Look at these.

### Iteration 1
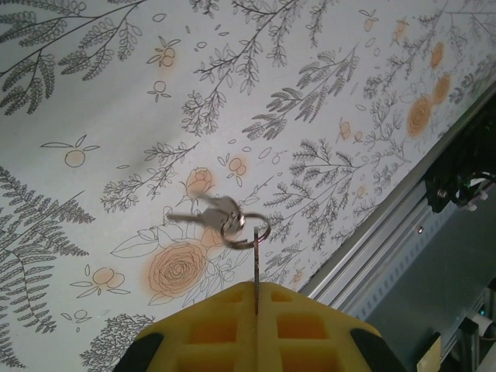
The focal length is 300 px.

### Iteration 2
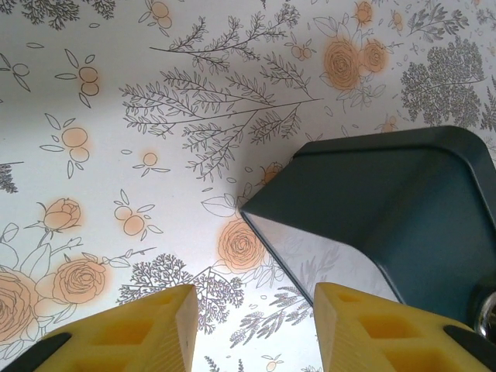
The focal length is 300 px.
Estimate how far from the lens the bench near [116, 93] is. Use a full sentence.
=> Seen from the camera, the bench near [116, 93] lies at a depth of 7.1 inches.
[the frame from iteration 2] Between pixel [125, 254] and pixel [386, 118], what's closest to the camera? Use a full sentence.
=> When pixel [125, 254] and pixel [386, 118] are compared by distance to the camera, the closer is pixel [125, 254].
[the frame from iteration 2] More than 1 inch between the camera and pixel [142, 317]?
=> yes
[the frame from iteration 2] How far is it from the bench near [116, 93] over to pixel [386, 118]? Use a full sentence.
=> distance from the bench near [116, 93] to pixel [386, 118] is roughly 9.3 inches
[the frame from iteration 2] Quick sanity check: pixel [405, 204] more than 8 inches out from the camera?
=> no
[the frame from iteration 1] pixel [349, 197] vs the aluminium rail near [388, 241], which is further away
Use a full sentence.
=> For pixel [349, 197] versus the aluminium rail near [388, 241], the deeper object is the aluminium rail near [388, 241].
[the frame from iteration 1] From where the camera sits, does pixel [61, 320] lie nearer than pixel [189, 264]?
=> yes
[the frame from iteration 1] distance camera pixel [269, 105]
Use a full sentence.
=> Pixel [269, 105] is at a depth of 7.4 inches.
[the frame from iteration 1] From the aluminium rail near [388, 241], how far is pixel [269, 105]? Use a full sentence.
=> The direct distance between the aluminium rail near [388, 241] and pixel [269, 105] works out to 9.1 inches.
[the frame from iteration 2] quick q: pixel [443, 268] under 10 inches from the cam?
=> yes
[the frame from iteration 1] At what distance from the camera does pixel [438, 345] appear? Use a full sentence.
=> Relative to the camera, pixel [438, 345] sits at a depth of 21.9 inches.
